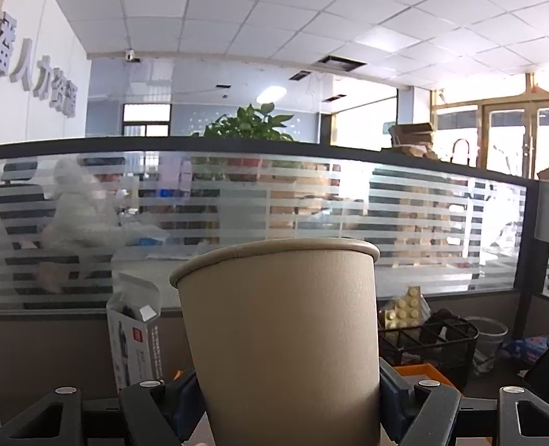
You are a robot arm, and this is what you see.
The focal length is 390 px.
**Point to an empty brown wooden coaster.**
Not in the image

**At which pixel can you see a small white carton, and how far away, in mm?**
(134, 344), 401 mm

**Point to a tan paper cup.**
(283, 344)

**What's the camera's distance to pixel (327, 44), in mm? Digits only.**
4082

